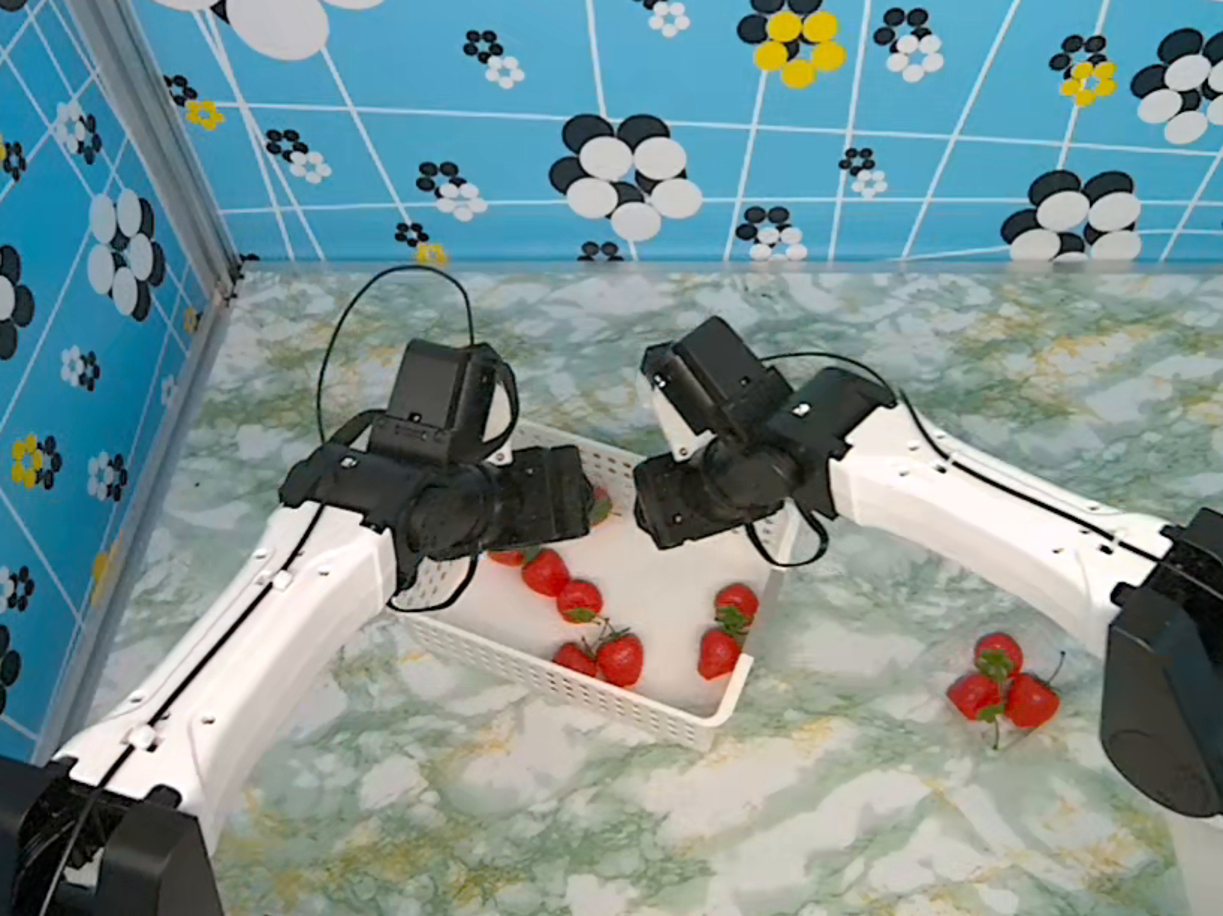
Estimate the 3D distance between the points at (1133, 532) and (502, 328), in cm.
77.2
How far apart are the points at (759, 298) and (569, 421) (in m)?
0.256
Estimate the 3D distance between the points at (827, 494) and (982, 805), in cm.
38.0
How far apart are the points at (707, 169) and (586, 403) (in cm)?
28.5
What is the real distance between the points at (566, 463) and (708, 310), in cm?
44.9
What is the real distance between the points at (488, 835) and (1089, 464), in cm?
64.5
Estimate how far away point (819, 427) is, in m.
0.644
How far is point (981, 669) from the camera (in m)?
0.913
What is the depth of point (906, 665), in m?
0.936
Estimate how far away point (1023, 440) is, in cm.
108.6
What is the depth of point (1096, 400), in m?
1.116
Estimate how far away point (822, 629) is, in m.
0.957
